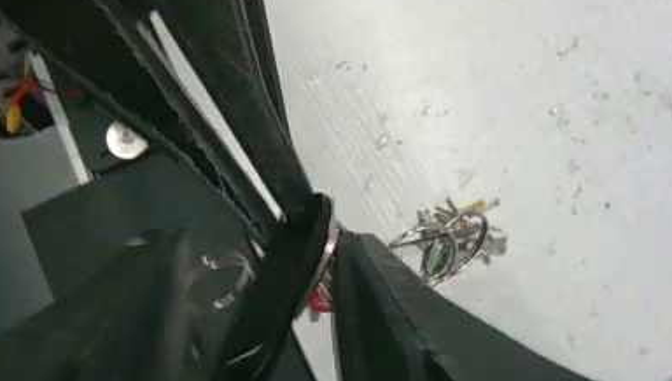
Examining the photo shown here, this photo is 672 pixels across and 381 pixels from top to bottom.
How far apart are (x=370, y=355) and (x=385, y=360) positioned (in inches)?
0.54

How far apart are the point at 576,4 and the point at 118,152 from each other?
13.38 inches

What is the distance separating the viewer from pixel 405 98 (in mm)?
531

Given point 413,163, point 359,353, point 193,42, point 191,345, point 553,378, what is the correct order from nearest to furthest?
point 553,378, point 359,353, point 193,42, point 191,345, point 413,163

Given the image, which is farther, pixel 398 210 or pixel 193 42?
pixel 398 210

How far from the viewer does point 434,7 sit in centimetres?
54.6

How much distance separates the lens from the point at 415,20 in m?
0.543

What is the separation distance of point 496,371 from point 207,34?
0.089m

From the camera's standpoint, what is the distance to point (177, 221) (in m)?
0.503

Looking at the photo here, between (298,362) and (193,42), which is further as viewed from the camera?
(298,362)

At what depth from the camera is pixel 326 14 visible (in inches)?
21.32

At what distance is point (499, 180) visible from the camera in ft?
1.711

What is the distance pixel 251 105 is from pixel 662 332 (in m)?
0.433

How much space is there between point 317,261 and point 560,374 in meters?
0.076

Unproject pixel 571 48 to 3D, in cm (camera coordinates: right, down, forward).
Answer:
(16.4, -10.1, 54.3)

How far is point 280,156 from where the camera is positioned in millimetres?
156

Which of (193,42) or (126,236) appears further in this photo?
(126,236)

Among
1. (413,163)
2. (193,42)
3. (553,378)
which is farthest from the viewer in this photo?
(413,163)

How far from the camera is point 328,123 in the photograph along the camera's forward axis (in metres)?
0.525

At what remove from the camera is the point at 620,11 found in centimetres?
55.1

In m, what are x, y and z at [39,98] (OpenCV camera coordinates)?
(-0.208, -0.064, 0.515)

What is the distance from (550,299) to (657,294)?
6.8 centimetres

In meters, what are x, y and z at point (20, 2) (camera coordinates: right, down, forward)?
(-0.055, -0.033, 0.126)
